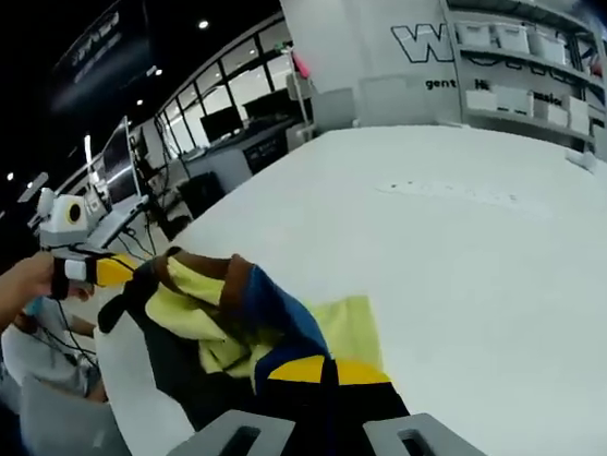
1. Which of these is closer to the viewer: the cloth at pixel <347, 327> or the spot at pixel <235, 135>?
cloth at pixel <347, 327>
2. Tell which is farther away: the spot at pixel <190, 292> or the spot at pixel <385, 124>.
spot at pixel <385, 124>
3. What's the spatial distance between the spot at pixel <340, 115> and the cloth at pixel <347, 327>? Use meters. Round it. Number only.
2.3
4. Note to self: check how much farther the spot at pixel <195, 181> is from the camera than the spot at pixel <405, 319>. Use meters. Round it. Number only.
2.1
